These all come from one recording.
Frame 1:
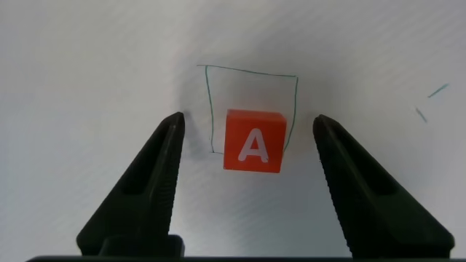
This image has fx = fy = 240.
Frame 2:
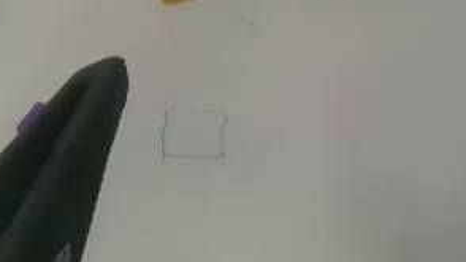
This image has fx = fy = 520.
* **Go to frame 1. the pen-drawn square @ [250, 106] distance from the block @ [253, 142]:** 22 millimeters
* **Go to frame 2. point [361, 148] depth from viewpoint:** 390 millimeters
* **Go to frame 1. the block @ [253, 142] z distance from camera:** 117 millimeters
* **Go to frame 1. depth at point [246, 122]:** 115 millimeters
